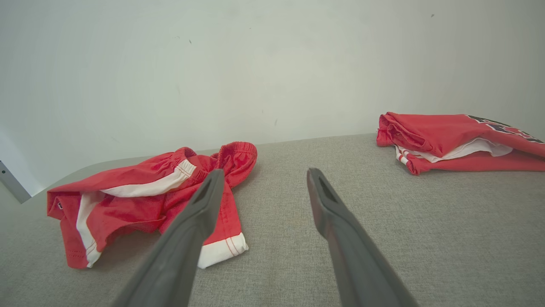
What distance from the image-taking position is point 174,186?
9.80 inches

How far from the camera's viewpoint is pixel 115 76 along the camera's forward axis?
60.0 cm

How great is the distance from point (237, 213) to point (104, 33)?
2.237 ft

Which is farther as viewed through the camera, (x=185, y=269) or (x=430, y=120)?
(x=430, y=120)

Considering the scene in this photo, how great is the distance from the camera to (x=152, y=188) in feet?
0.792

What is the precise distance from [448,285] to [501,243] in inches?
2.92

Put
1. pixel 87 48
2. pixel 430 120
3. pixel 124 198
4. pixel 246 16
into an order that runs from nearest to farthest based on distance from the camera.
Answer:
pixel 124 198
pixel 430 120
pixel 246 16
pixel 87 48

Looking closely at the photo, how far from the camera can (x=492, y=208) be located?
206 millimetres

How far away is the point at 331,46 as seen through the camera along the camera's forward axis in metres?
0.490

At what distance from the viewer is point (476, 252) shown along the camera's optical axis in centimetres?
17.3

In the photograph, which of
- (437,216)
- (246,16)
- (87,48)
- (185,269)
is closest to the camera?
(185,269)

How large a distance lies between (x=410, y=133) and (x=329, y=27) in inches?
13.14

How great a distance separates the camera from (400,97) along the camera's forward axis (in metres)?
0.520

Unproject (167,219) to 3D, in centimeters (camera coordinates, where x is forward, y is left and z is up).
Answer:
(24.8, 13.0, -6.1)

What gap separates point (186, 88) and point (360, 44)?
472mm

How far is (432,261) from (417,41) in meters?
0.505

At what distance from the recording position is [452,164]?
262 millimetres

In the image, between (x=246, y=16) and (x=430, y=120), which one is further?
(x=246, y=16)

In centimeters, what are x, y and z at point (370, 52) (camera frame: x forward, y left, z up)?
(48.4, -22.6, 27.8)

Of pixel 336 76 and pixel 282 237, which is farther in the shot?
pixel 336 76

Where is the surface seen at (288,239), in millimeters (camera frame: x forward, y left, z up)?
(217, -14, -74)

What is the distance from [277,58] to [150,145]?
506mm

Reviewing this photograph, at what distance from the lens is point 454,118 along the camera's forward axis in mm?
344
